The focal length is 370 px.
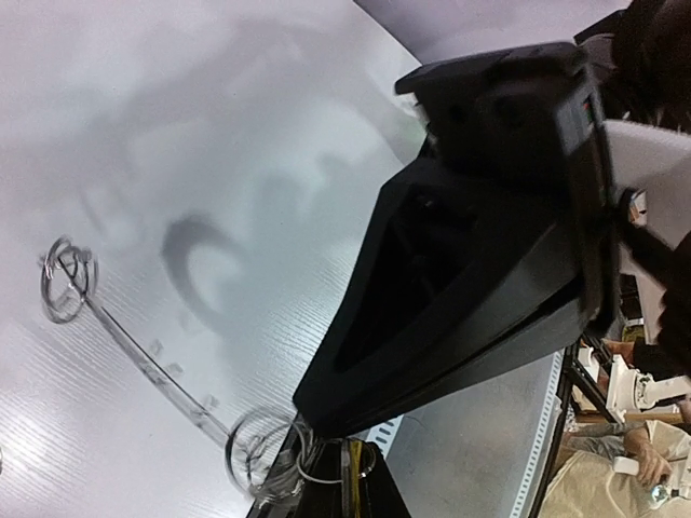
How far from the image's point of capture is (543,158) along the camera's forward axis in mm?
70

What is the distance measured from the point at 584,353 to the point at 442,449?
0.495 metres

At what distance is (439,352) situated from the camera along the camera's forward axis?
7.8 centimetres

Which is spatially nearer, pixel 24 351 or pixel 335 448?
pixel 335 448

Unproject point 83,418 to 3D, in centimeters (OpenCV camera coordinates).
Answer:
(-21.2, 13.2, 24.0)

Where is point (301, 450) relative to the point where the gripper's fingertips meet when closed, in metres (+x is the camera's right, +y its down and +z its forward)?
(-0.038, 0.136, 0.245)

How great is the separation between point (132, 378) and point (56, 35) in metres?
0.370

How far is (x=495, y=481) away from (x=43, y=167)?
709 mm

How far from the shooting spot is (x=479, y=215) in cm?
8.3

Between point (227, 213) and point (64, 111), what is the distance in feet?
0.660

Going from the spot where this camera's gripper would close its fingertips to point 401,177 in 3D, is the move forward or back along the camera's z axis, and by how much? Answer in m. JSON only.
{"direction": "forward", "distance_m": 0.026}

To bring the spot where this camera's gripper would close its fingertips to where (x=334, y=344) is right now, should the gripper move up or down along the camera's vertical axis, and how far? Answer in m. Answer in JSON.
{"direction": "up", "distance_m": 0.031}

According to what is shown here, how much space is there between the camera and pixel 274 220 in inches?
14.67

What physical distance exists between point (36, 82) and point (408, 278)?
0.400 m

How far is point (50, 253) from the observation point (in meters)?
0.251

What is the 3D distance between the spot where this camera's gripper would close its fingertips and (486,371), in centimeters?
4.4

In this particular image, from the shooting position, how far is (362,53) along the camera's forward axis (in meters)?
0.498

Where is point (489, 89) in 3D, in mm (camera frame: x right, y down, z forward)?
(37, -42, 78)

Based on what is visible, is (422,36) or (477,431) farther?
(422,36)

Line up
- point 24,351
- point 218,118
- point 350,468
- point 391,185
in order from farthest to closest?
1. point 218,118
2. point 24,351
3. point 391,185
4. point 350,468

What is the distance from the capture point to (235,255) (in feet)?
1.130

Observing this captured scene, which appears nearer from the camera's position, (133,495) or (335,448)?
(335,448)

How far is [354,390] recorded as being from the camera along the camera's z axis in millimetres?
84

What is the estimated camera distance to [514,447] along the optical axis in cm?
51.5

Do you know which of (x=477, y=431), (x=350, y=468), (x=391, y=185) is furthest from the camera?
(x=477, y=431)

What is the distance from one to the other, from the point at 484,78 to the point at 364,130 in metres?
0.408

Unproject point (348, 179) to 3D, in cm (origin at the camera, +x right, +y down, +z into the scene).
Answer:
(1.3, -9.6, 43.3)
